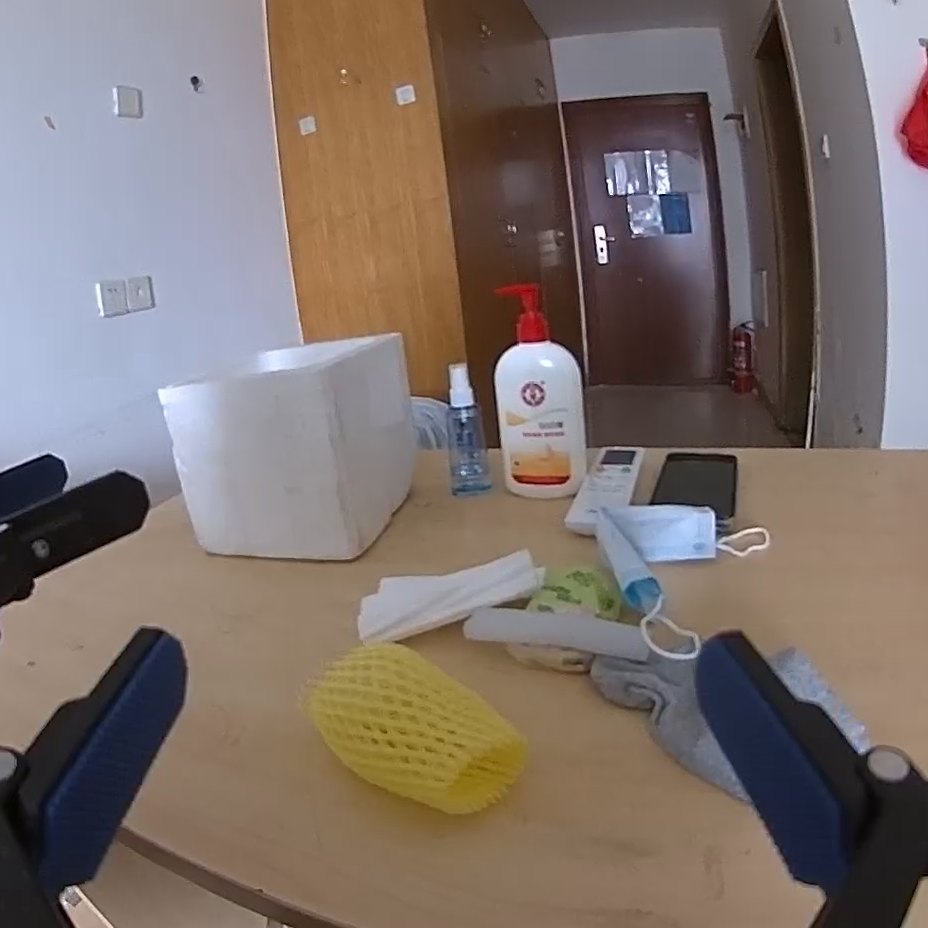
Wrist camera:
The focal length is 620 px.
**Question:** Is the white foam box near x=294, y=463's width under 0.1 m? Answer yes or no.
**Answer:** no

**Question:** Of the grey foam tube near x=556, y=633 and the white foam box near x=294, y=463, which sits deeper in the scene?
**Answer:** white foam box

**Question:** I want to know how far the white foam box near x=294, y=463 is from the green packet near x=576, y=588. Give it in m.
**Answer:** 0.242

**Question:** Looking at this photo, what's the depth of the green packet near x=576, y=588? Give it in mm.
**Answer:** 361

